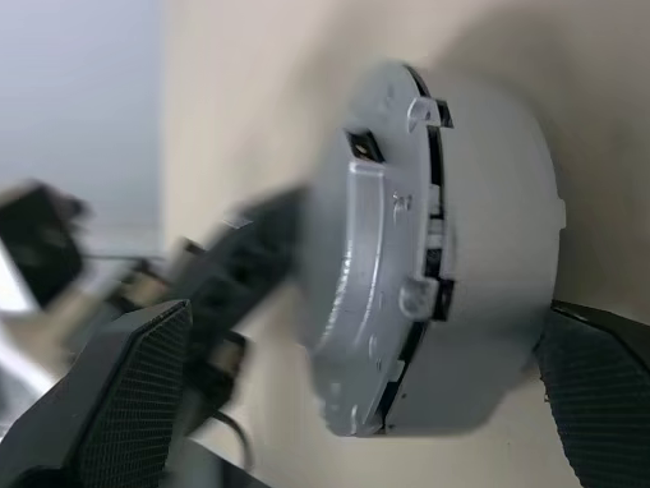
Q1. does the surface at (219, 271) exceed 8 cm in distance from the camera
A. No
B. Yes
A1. B.

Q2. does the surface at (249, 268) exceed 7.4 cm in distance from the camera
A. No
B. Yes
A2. B.

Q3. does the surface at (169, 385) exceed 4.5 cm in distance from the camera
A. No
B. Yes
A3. B.

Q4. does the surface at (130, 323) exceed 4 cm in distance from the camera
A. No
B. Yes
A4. B.

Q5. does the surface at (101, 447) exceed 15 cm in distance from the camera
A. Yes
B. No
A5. B.

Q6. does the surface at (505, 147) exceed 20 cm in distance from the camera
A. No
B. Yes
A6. A.

